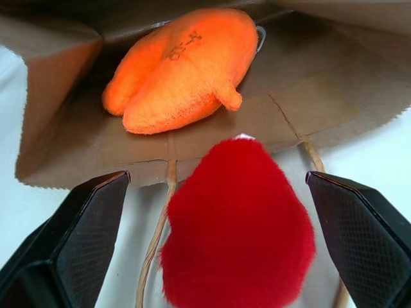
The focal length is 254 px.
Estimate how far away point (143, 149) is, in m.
0.16
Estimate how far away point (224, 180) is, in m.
0.10
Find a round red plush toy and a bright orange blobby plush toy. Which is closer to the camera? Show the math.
Round red plush toy: at (238, 221), depth ≈ 9.2 cm
Bright orange blobby plush toy: at (181, 67), depth ≈ 14.5 cm
Comparison: 9.2 < 14.5
Answer: round red plush toy
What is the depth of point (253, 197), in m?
0.10
